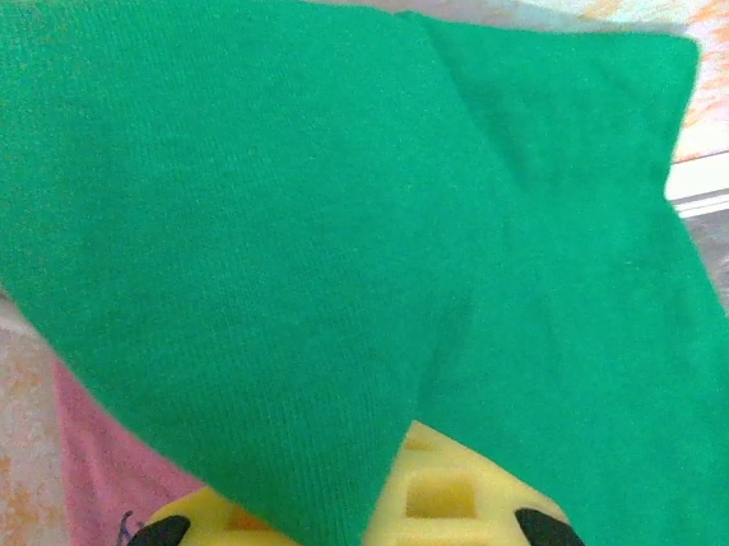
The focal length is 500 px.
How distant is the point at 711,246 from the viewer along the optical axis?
25.9 centimetres

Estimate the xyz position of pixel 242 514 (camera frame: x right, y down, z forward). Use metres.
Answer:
(-0.017, 0.033, 0.068)

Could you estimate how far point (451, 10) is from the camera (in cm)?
17.2

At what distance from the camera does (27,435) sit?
0.26 m

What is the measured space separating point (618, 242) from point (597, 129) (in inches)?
1.64

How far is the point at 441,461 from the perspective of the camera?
0.254 ft

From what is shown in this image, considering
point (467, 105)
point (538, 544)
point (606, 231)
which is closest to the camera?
point (538, 544)

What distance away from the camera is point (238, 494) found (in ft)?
0.22

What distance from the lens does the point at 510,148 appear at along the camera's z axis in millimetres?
167

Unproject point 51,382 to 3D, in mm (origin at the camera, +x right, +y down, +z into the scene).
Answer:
(-179, 63, 278)

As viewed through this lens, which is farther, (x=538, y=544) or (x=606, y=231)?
(x=606, y=231)

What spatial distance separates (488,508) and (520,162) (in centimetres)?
12.9

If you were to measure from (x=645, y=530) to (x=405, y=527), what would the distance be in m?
0.15

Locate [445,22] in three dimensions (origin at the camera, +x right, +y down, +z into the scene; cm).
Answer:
(2.7, -8.3, 16.6)

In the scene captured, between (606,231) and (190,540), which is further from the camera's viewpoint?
(606,231)

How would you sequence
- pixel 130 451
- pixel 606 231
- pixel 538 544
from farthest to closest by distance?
1. pixel 130 451
2. pixel 606 231
3. pixel 538 544

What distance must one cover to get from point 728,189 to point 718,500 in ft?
0.56

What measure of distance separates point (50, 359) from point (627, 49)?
0.32 metres

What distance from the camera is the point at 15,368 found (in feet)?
0.85

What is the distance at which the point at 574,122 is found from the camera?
0.17 meters

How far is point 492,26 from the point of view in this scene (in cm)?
18.1

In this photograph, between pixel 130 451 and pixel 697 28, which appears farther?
pixel 130 451
